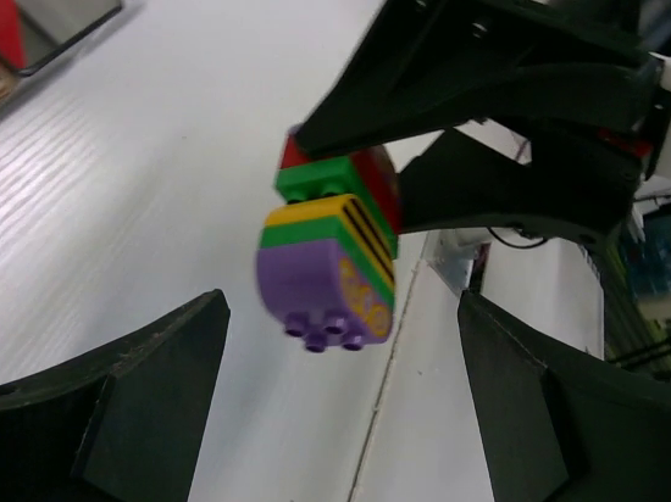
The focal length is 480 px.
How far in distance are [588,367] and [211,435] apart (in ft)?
0.94

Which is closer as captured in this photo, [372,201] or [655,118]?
[655,118]

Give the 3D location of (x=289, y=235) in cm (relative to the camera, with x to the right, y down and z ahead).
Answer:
(-1.6, -0.5, 16.8)

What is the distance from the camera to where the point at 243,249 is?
37.0 cm

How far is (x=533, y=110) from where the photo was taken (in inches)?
6.05

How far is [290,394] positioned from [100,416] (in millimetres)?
303

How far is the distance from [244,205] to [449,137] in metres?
0.19

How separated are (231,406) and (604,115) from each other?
28.8 centimetres

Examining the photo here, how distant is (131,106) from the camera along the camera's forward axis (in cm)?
32.8

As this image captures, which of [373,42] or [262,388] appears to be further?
[262,388]

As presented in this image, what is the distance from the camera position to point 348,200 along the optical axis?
17.5cm

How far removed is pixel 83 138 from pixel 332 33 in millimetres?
312

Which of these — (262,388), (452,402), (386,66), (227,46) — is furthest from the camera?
(452,402)

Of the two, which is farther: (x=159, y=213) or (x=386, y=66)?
(x=159, y=213)

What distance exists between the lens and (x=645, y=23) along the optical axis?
0.576 feet

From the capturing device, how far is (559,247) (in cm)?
89.6

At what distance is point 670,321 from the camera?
4506 mm

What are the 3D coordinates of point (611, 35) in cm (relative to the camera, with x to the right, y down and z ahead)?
(8.0, -6.2, 13.2)

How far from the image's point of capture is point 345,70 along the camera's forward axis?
0.19 metres

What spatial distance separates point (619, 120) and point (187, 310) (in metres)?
0.14

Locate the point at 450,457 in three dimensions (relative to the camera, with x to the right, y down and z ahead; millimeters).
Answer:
(122, 218, 498)

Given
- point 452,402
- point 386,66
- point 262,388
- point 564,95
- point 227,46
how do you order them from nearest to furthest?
point 564,95, point 386,66, point 262,388, point 227,46, point 452,402

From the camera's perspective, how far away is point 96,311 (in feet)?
0.94
